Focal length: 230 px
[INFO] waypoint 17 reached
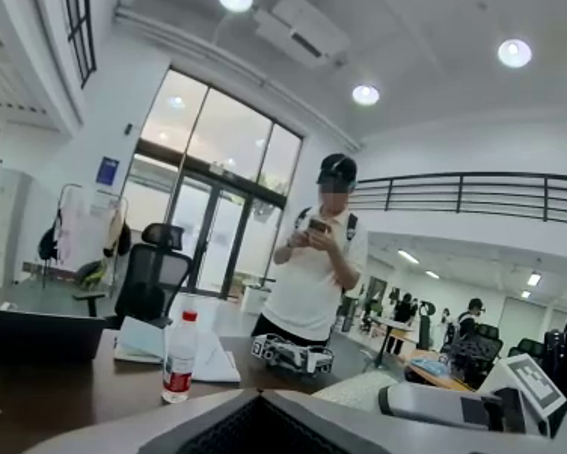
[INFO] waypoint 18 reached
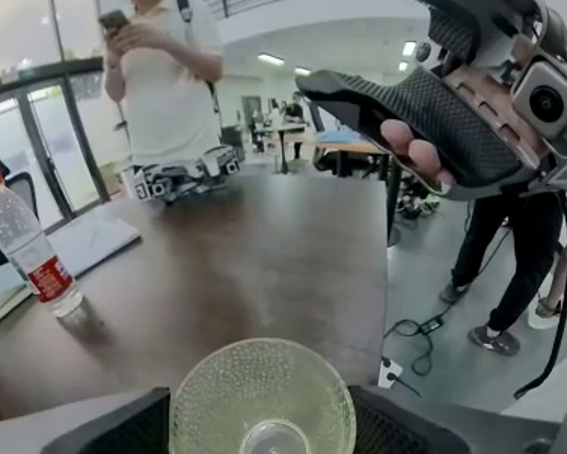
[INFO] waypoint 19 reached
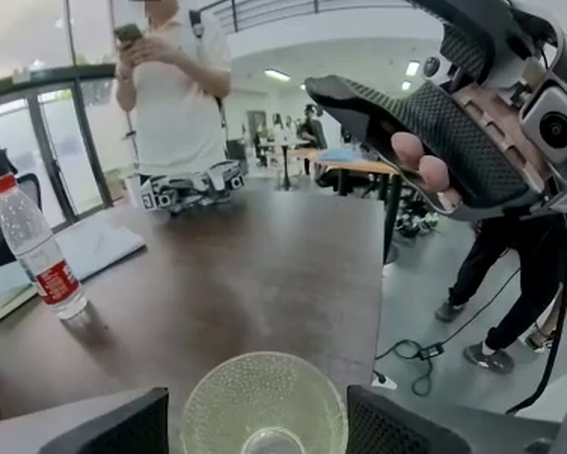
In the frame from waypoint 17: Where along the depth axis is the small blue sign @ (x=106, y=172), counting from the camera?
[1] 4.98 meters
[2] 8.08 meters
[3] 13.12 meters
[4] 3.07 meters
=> [4]
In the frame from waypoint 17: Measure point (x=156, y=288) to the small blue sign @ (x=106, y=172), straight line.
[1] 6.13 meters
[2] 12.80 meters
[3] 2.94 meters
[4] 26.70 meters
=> [3]
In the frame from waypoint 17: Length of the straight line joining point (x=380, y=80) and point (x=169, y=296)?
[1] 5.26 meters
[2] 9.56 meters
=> [1]
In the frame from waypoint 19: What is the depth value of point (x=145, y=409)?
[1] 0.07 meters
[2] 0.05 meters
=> [2]
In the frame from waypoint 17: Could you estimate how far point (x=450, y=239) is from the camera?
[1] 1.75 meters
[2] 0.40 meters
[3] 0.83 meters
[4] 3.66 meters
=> [4]
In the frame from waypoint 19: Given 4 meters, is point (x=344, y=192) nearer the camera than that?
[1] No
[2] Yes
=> [2]
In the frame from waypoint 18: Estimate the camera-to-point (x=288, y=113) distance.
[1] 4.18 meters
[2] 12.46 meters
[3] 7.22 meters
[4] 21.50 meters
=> [1]
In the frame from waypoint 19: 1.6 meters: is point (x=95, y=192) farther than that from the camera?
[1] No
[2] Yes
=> [2]
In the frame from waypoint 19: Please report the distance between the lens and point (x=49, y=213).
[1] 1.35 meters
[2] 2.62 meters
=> [2]
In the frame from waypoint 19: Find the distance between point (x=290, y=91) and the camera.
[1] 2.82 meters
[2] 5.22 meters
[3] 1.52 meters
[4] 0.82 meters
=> [2]
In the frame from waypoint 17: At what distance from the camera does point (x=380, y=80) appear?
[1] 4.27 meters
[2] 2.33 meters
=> [1]
